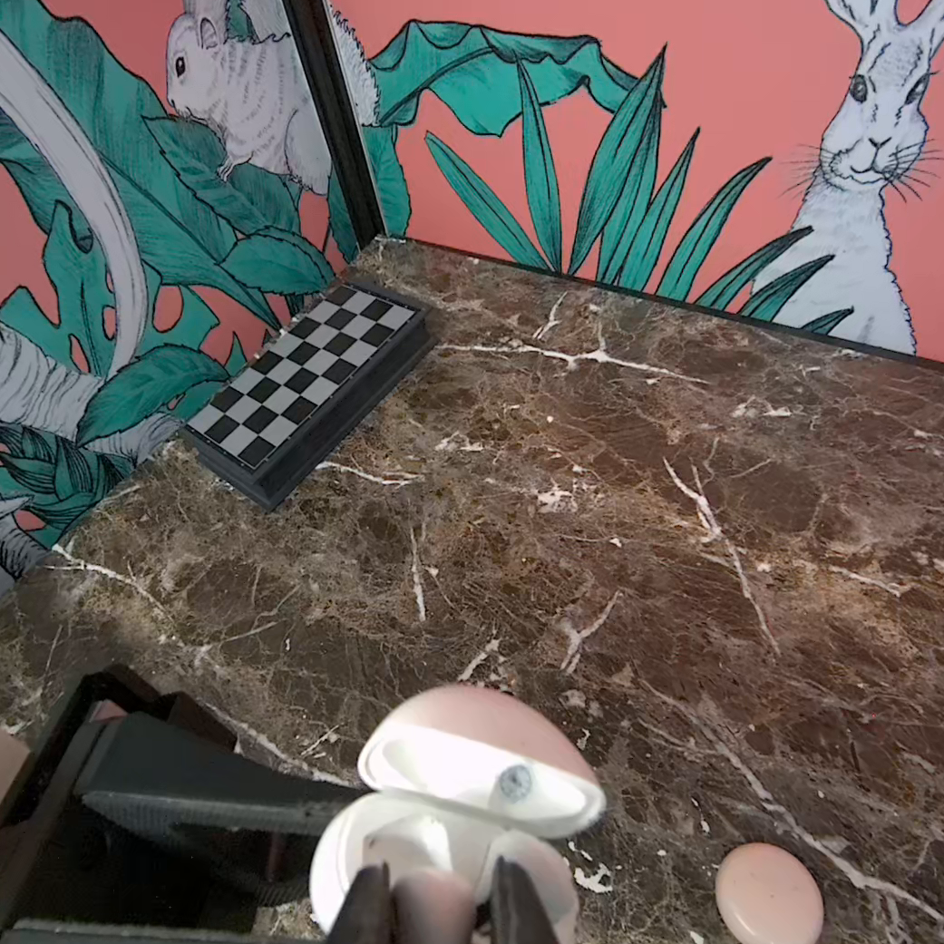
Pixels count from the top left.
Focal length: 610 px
### If you tore the picture into two strips with a vertical tear separating the tiny whitish plastic earbud at (x=434, y=934) from the pink round disc, which strip would the tiny whitish plastic earbud at (x=434, y=934) be on, the left or right strip?
Left

### Sorting items by how far they are from the camera, closest first, does the tiny whitish plastic earbud at (x=434, y=934) come after the pink round disc?
No

### Pulling the pink round disc to centre it in the picture: is the leading edge its left or right side?
Left

